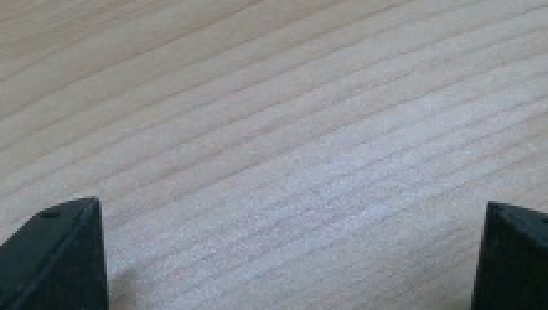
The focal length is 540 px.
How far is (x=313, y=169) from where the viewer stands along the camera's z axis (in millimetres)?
123

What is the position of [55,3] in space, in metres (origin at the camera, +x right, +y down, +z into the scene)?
(-0.060, -0.041, 0.147)

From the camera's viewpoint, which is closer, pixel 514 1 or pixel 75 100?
pixel 75 100

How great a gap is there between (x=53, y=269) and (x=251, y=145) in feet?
0.213

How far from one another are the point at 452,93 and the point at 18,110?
106 mm

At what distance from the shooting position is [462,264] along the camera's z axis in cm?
11.3

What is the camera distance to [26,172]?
0.118 meters

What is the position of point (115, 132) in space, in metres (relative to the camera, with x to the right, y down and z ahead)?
(-0.037, -0.005, 0.126)

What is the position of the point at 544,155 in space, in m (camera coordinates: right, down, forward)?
(0.062, 0.000, 0.129)

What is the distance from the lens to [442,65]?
142 mm

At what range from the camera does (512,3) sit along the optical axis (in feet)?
0.512

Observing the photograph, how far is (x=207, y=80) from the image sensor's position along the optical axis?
0.445 feet

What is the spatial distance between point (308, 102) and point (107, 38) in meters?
0.055

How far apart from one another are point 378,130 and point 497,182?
2.9cm

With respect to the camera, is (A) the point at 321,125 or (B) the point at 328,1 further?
(B) the point at 328,1

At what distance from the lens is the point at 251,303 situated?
10.6cm

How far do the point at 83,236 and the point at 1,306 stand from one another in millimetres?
23

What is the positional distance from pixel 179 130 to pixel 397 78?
2.21 inches

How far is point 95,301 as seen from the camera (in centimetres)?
8.6

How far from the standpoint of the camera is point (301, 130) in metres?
0.129

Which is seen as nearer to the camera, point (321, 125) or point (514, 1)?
point (321, 125)
